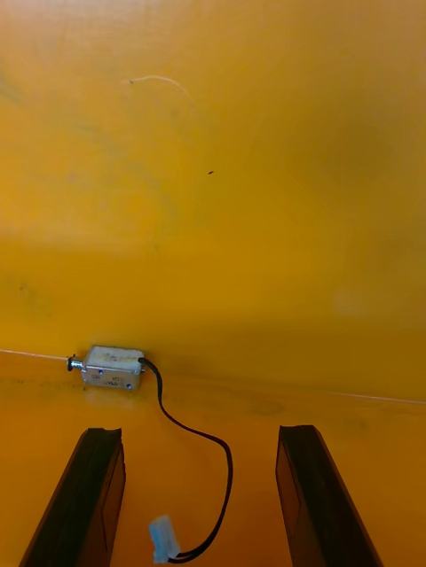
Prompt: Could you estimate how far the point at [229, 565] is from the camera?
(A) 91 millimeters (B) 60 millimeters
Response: (A)

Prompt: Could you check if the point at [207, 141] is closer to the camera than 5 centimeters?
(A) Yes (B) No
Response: (B)

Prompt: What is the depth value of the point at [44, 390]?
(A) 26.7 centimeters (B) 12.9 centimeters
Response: (B)

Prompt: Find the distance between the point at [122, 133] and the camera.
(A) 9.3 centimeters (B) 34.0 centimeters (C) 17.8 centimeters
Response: (A)

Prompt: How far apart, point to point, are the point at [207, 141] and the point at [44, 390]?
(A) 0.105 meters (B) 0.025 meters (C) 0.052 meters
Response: (A)

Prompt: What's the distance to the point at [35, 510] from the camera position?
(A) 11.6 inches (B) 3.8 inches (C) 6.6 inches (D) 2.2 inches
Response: (B)

